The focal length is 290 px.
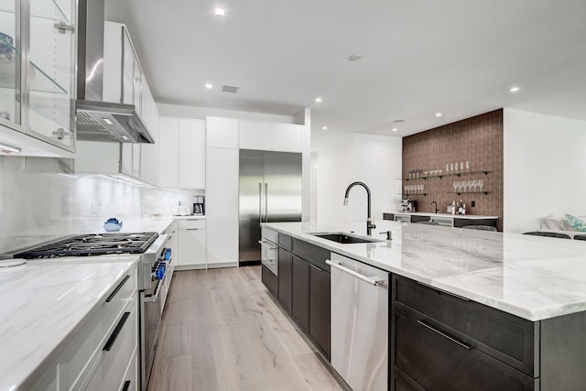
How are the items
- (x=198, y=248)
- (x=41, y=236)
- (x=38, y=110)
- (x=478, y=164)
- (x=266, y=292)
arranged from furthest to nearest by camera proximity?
(x=478, y=164) → (x=198, y=248) → (x=266, y=292) → (x=41, y=236) → (x=38, y=110)

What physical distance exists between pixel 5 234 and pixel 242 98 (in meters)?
4.05

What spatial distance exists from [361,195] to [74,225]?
21.1 feet

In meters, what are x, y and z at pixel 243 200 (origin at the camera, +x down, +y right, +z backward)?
(0.08, -0.89, -5.10)

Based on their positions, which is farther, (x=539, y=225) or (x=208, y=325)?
(x=539, y=225)

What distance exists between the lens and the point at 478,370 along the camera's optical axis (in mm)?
933

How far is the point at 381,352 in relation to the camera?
1.39 m

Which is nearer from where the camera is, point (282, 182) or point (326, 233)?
point (326, 233)

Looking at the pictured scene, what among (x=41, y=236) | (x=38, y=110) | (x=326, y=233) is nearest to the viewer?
(x=38, y=110)

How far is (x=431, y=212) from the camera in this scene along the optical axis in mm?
6816

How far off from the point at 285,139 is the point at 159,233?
10.7 feet

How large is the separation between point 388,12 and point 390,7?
0.06 metres

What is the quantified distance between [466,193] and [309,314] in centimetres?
526

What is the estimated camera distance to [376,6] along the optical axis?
2.56 m

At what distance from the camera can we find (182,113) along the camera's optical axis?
5.33 meters

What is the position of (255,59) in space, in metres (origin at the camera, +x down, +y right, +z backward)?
(-1.71, -0.46, -3.57)

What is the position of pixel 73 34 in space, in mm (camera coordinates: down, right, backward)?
(-808, -1100, -1430)

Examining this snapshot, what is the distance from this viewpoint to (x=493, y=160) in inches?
216

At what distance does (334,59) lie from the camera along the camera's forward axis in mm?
3539

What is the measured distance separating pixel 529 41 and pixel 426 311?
3537 millimetres

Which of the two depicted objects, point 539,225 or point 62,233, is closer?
point 62,233

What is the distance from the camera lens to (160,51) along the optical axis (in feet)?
11.1

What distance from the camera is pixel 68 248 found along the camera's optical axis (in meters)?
1.60
